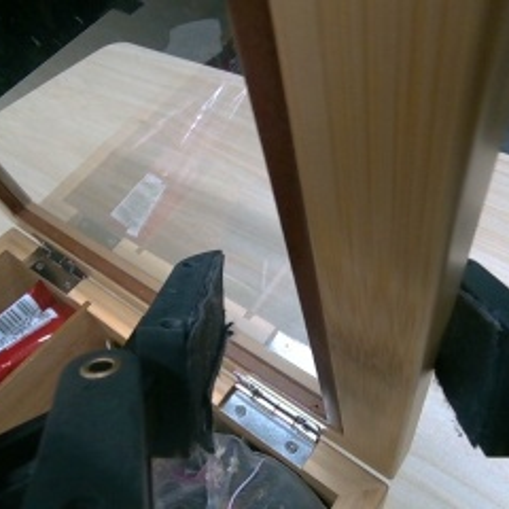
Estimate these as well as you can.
At its longest, the metal hinge at (x=255, y=408) measures roughly 37 millimeters.
The span of the metal hinge at (x=255, y=408) from edge to edge is 17 millimeters.
The metal hinge at (x=255, y=408) appears at a camera distance of 173 millimeters.
